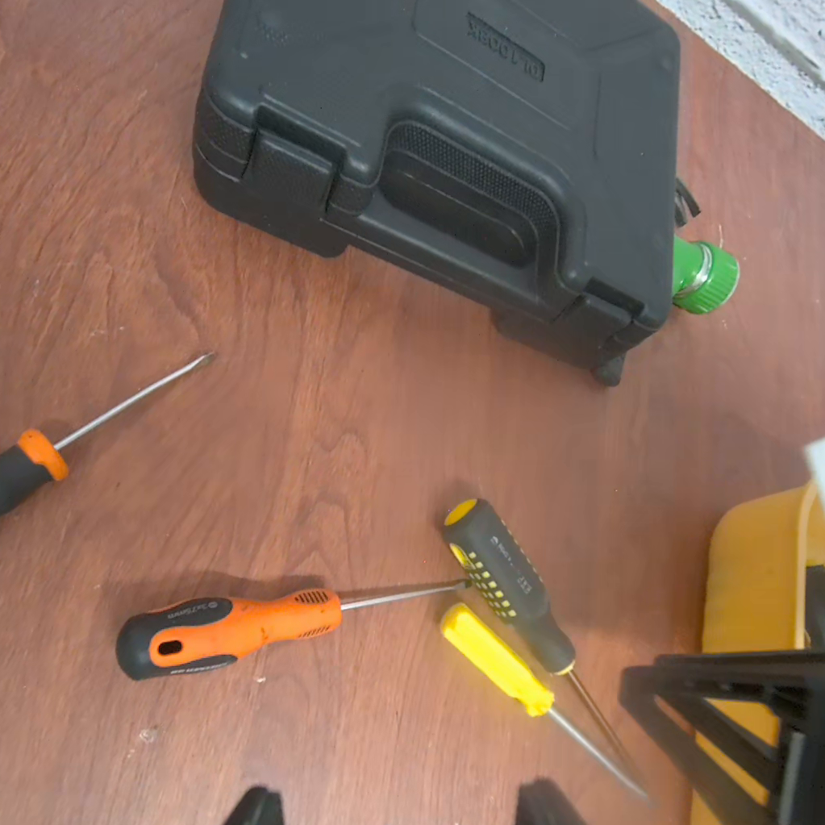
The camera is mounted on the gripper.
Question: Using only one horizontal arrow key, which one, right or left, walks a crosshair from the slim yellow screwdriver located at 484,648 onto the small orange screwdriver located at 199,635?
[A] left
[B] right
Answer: A

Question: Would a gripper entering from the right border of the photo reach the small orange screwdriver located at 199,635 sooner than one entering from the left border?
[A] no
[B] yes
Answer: A

